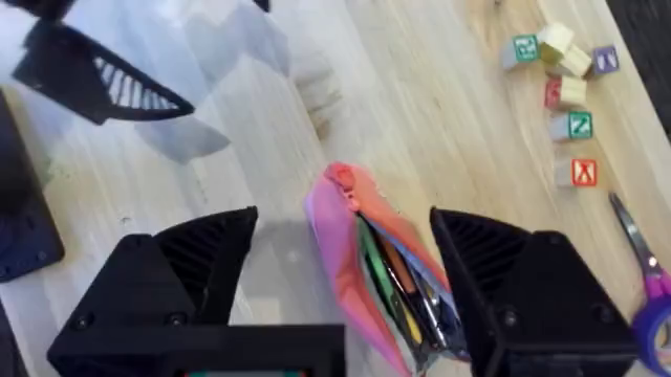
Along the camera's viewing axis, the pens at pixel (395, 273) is 0.38 m out.
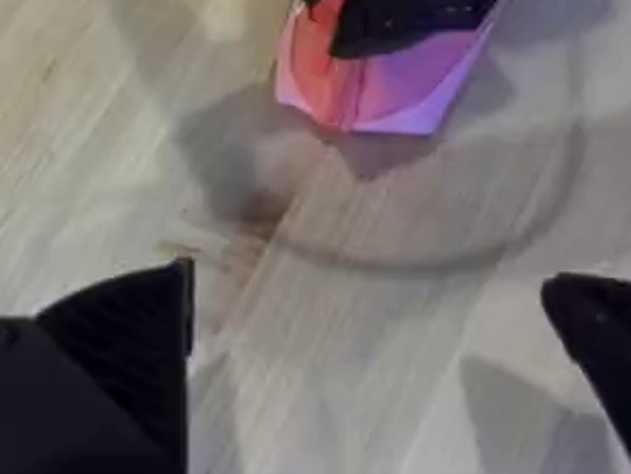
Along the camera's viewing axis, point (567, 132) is 0.37 m out.
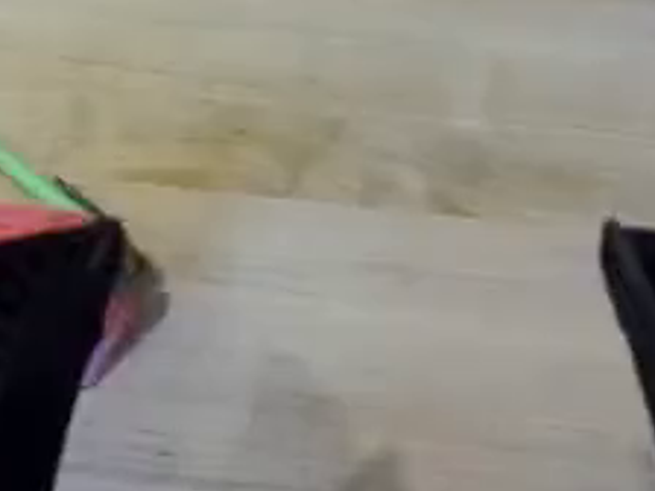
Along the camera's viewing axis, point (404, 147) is 0.51 m out.
